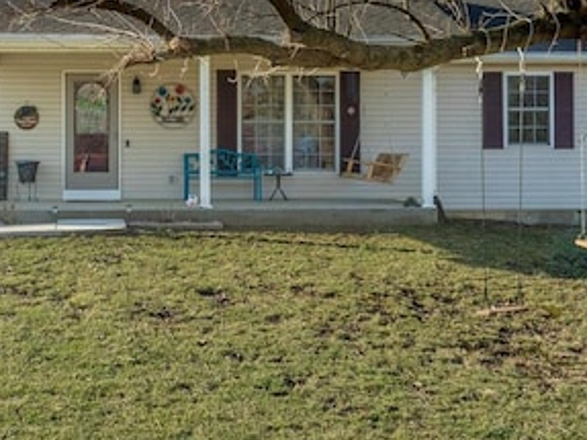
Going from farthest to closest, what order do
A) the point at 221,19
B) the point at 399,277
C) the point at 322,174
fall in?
the point at 322,174 > the point at 399,277 > the point at 221,19

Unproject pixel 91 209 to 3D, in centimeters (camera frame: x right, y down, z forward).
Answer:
(-286, -13, 1085)

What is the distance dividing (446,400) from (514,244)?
5737 mm

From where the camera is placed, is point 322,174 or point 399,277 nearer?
point 399,277

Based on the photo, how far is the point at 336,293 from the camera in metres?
7.53

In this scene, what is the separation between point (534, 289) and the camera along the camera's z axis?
8181mm

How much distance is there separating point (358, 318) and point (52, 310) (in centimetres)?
256

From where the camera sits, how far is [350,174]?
473 inches

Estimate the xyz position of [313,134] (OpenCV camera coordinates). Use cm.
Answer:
(31, -138, 1263)

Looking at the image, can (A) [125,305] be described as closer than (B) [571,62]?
Yes

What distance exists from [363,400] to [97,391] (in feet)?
5.28

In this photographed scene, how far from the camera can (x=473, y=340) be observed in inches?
253

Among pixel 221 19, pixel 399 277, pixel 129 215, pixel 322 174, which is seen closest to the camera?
pixel 221 19

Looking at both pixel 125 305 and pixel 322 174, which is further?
pixel 322 174

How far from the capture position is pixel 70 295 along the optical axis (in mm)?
6924

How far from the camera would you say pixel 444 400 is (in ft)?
16.7

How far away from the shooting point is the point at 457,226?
11.8m

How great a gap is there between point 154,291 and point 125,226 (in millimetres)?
2998

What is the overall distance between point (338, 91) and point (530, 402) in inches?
320

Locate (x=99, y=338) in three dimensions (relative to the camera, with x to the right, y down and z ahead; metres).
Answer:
(-1.45, 0.88, 5.79)

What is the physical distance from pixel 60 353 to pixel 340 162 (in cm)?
780

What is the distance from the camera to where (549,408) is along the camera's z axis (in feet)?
16.6

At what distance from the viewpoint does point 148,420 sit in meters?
4.44
